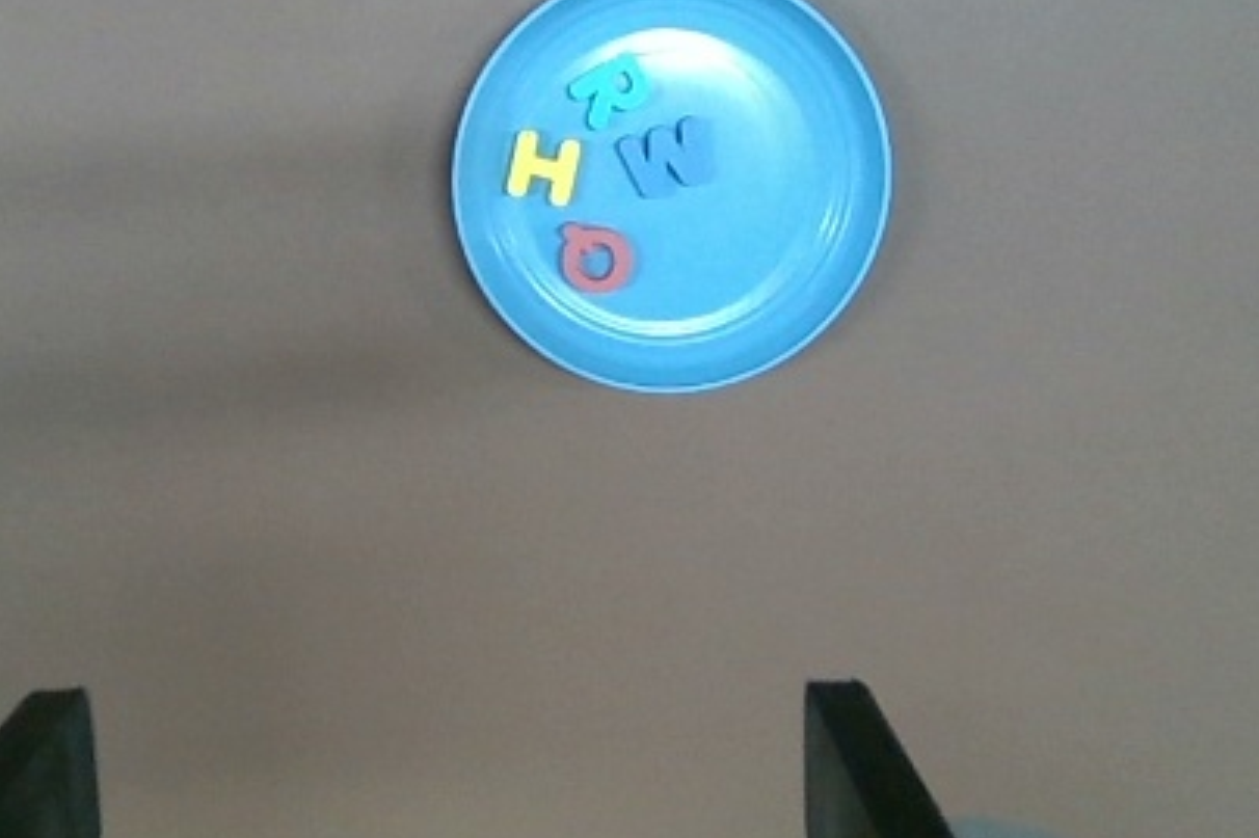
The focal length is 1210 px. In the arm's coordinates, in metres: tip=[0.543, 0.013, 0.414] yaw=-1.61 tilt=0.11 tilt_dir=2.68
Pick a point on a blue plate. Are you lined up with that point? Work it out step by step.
Blue plate: at (674, 157)
Going straight down, the gripper lands at: (539, 206)
Offset right in the image ≈ 0.063 m
Offset up in the image ≈ 0.021 m
Image right, in the arm's axes = (cos(yaw), sin(yaw)) = (cos(-1.61), sin(-1.61)) = (-0.039, -0.999)
Image up, in the arm's axes = (-sin(yaw), cos(yaw)) = (0.999, -0.039)
Move = offset right × image right + offset up × image up = 0.063 × (-0.039, -0.999) + 0.021 × (0.999, -0.039) = (0.019, -0.064) m
Target = tip + move = (0.543, 0.013) + (0.019, -0.064) = (0.562, -0.051) m
Length of the move = √(0.019² + (-0.064)²) = 0.067 m
Lined up (within 0.02 m)? 0.067 ≥ 0.02, so no
